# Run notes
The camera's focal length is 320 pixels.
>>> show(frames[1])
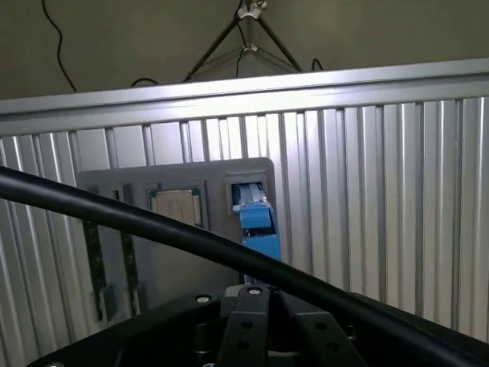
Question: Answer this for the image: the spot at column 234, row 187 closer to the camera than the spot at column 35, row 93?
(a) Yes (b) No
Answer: a

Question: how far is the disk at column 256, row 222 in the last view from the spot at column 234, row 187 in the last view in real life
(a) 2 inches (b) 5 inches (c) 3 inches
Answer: b

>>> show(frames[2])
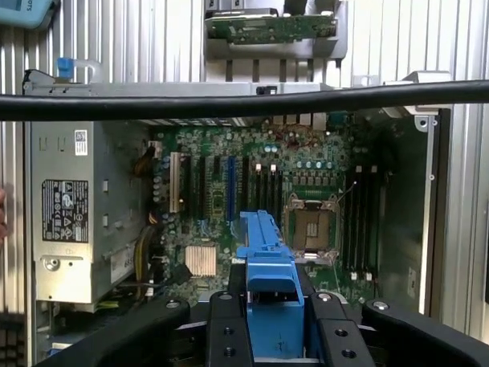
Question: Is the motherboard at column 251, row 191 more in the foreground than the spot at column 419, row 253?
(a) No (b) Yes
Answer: a

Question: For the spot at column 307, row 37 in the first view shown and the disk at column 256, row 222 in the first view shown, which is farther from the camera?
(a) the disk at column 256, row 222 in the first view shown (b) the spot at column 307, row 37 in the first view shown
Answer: b

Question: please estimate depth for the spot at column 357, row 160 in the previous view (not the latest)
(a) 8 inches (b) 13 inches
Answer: b

